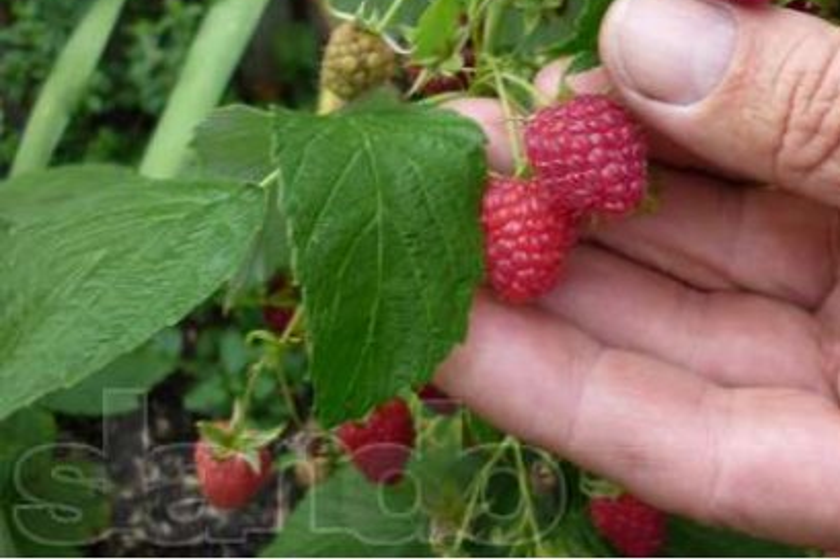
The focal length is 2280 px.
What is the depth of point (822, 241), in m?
0.469
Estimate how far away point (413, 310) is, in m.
0.377
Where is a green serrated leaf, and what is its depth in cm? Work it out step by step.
Position in the image: (383, 243)
Edges: (362, 415), (383, 99)
Size in pixels = √((383 − 362)² + (415 − 99)²) = 317 px
True size ≈ 5.2 cm
Depth = focal length × true size ÷ size in pixels = 2280 × 5.2 ÷ 317 = 37.4 cm
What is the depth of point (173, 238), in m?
0.373
